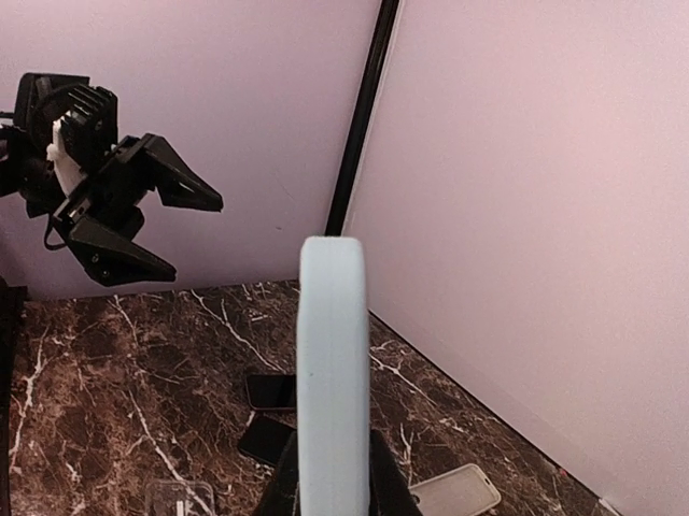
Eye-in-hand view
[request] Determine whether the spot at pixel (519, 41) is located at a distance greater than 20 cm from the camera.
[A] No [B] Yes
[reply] B
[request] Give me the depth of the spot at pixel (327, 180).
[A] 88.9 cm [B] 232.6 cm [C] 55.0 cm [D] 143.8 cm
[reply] A
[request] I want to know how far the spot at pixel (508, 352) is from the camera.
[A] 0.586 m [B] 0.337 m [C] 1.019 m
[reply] A
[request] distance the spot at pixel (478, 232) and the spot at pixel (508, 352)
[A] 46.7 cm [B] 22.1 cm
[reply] B
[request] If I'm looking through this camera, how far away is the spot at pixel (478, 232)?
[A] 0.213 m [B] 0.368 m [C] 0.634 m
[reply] C
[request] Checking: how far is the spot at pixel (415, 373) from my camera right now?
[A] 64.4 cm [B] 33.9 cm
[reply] A
